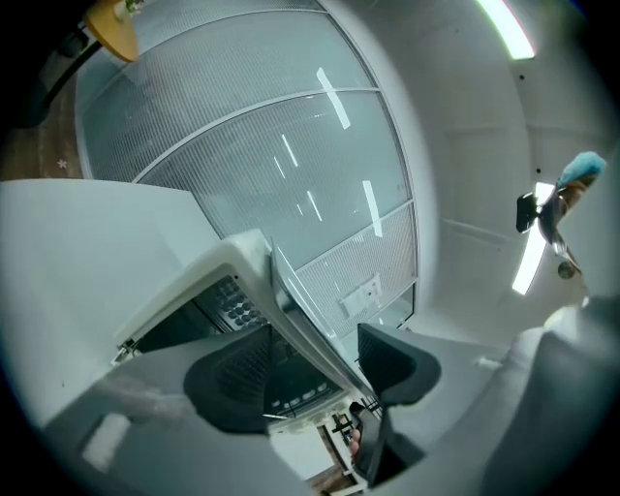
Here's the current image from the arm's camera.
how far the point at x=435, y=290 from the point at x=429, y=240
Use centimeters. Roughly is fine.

118 centimeters

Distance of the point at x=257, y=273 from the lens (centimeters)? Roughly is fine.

About 13 centimeters from the camera.

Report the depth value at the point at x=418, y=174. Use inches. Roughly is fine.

About 47 inches.

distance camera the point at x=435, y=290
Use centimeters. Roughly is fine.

That's 207 centimeters.

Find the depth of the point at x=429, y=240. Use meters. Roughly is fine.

Depth: 1.56 meters.

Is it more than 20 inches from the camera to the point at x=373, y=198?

Yes

